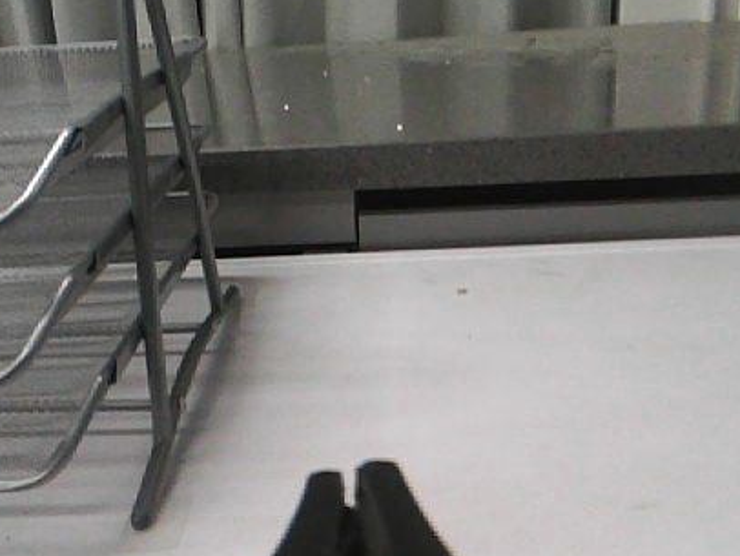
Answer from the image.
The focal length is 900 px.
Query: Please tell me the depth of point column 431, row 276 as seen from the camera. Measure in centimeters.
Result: 69.4
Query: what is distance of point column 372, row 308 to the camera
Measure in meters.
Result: 0.648
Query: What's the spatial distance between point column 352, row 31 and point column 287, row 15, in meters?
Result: 0.101
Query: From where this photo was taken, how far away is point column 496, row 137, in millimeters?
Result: 705
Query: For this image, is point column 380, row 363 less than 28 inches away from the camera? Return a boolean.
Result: true
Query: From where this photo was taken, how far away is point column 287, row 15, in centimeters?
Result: 135.1
